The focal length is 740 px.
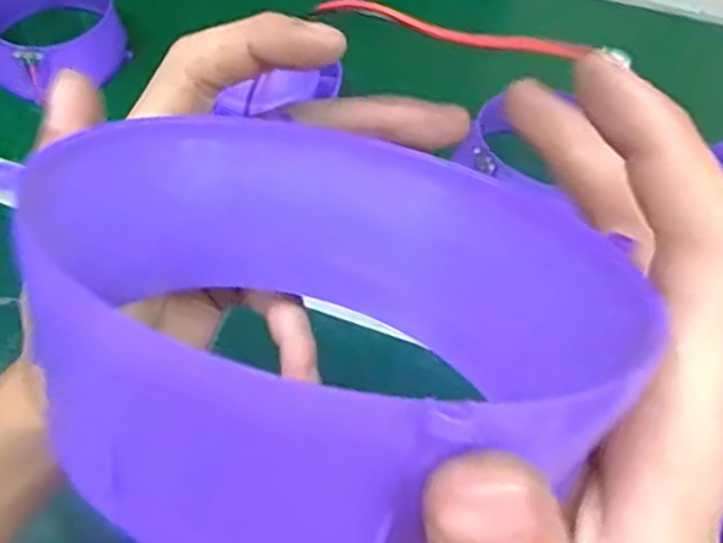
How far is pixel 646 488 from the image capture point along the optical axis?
0.155m

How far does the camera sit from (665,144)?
0.156 meters

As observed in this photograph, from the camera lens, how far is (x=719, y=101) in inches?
31.41

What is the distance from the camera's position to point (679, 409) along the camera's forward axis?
0.510 ft

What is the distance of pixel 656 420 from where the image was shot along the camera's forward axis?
15.7 cm

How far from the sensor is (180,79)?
19.1cm

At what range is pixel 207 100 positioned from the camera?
0.199 meters

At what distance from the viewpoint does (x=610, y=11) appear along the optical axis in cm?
77.0

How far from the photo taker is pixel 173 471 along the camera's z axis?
120 mm
